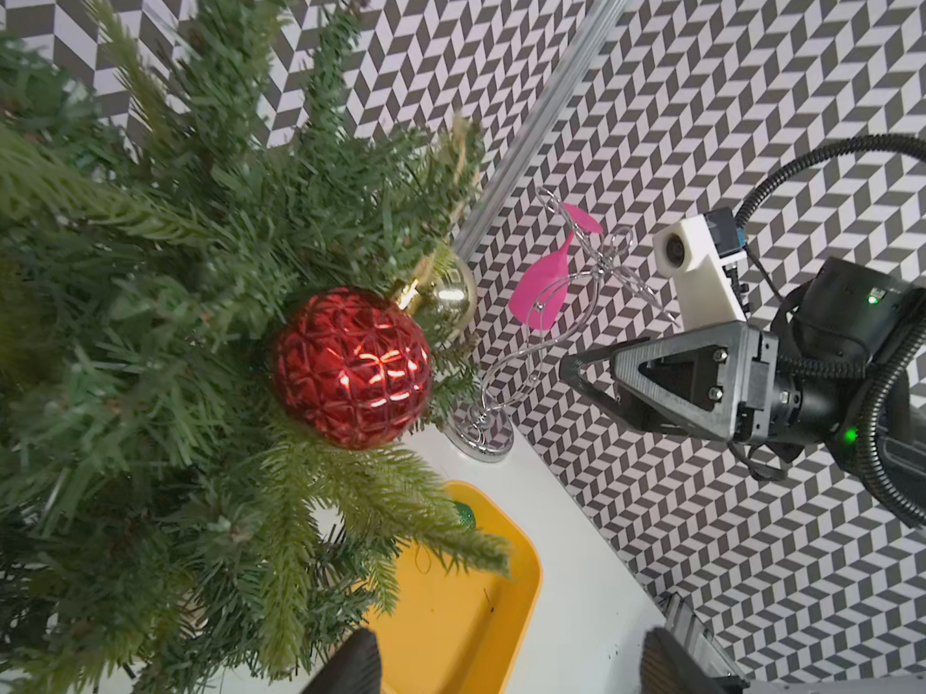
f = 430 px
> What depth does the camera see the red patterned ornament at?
roughly 5.4 inches
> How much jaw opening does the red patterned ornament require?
roughly 2.1 inches
